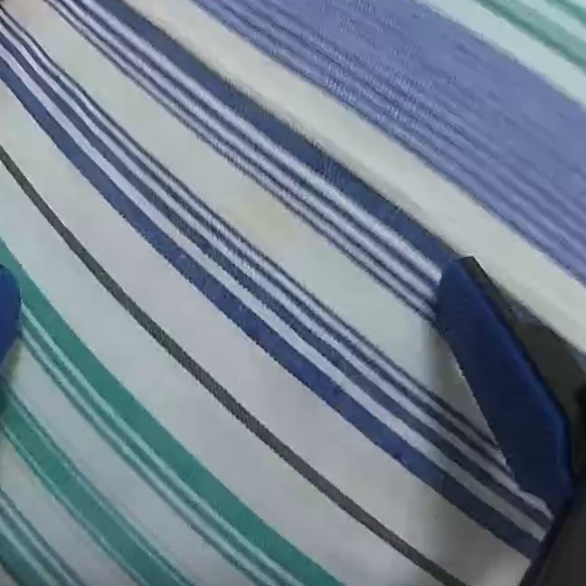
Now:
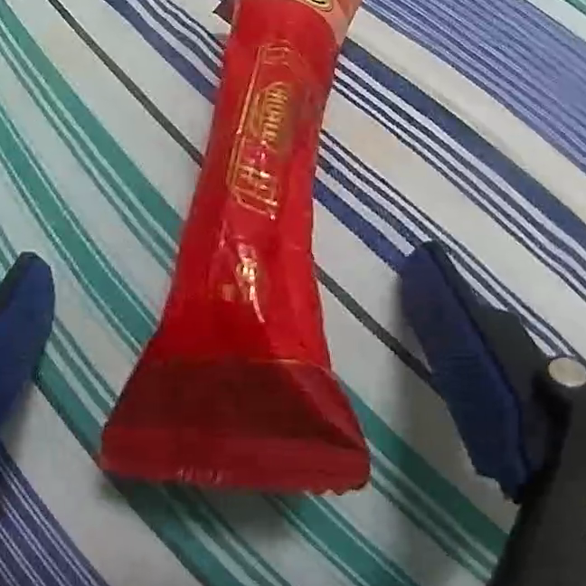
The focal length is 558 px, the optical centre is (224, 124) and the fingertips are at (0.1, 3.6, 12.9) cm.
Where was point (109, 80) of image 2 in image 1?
out of view
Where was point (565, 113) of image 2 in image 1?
[488, 153]
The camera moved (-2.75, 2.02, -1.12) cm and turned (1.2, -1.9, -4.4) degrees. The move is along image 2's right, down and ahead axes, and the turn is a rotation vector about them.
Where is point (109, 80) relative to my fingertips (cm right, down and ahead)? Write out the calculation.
Same point in image 1: out of view, so can't triangulate
Depth: about 15.7 cm
Right of the camera = (x - centre x) * depth / focal length = (109 - 224) * 15.7 / 558 = -3.2 cm
Down from the camera = (y - centre y) * depth / focal length = (80 - 124) * 15.7 / 558 = -1.2 cm
From the fingertips = (right, down, depth) - fingertips = (-3.2, -1.2, 15.7) - (0.1, 3.6, 12.9) = (-3.3, -4.8, 2.8) cm
Would closing now pinch that exact spot? no
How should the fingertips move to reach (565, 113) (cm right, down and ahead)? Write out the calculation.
Same point in image 1: (488, 153)
Lens distortion: too large to triangulate
Depth: about 14.4 cm
Right of the camera: about 10.2 cm
Down from the camera: about -0.3 cm
From the fingertips = (right, down, depth) - fingertips = (10.2, -0.3, 14.4) - (0.1, 3.6, 12.9) = (10.1, -3.9, 1.5) cm
Would closing now pinch that exact spot? no
